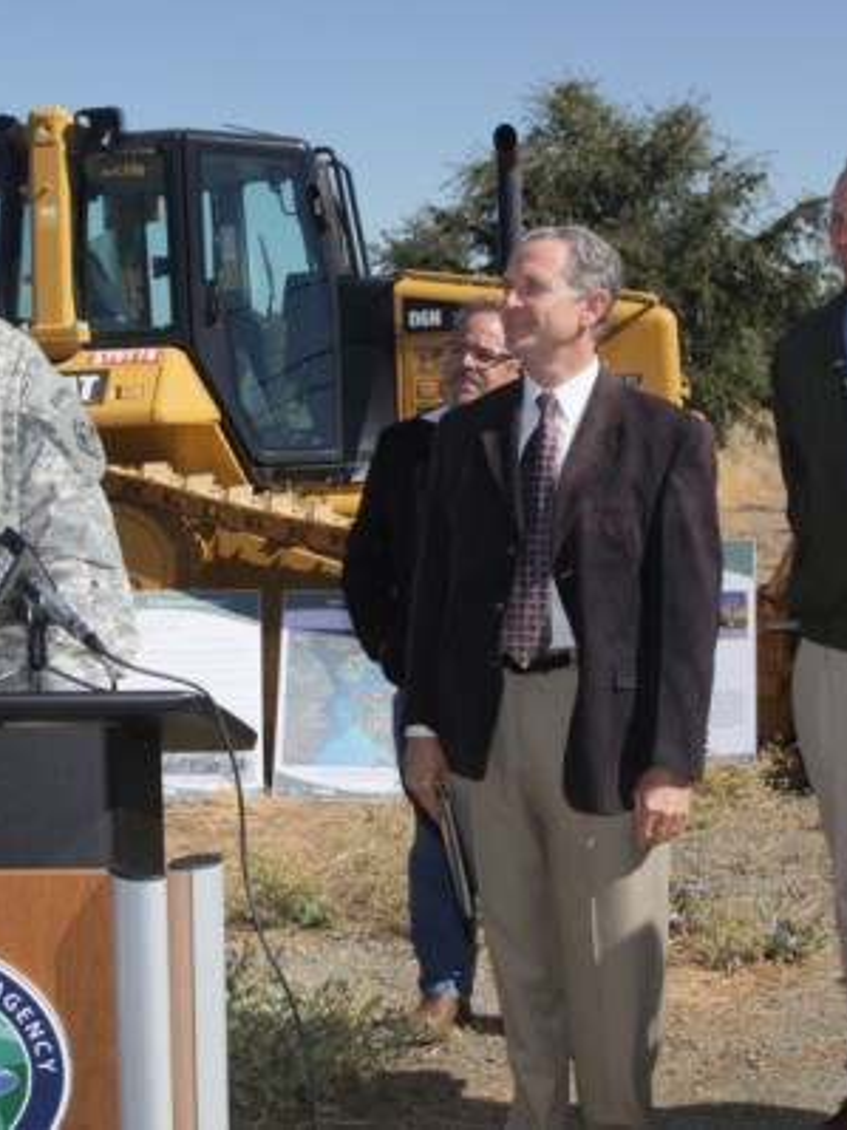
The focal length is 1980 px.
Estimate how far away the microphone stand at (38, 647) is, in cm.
274.5
